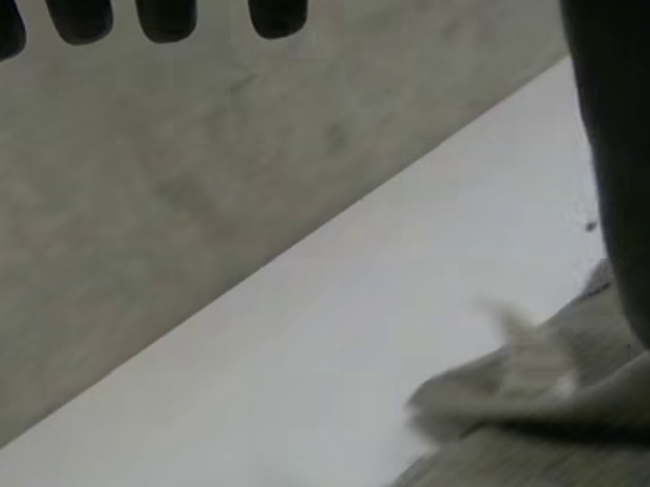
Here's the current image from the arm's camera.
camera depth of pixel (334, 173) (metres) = 0.750
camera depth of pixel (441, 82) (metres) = 0.820
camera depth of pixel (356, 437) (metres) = 0.376
